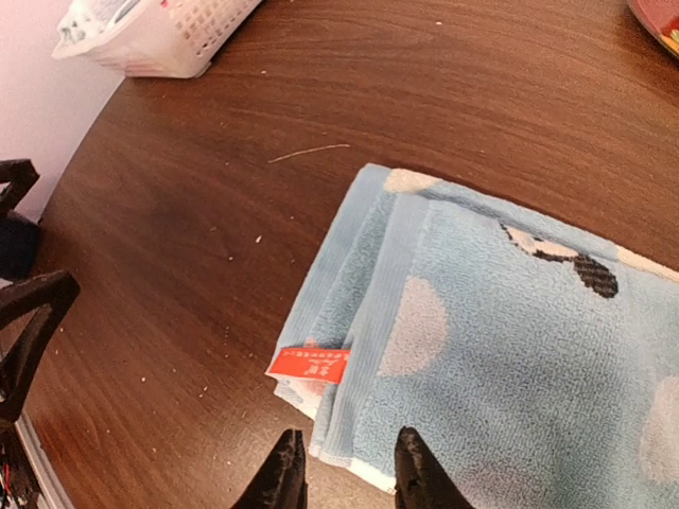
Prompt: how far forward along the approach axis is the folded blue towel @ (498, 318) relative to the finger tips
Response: 0.044 m.

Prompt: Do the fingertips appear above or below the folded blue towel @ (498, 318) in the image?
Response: Below.

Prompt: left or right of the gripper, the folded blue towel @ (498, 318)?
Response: Right.

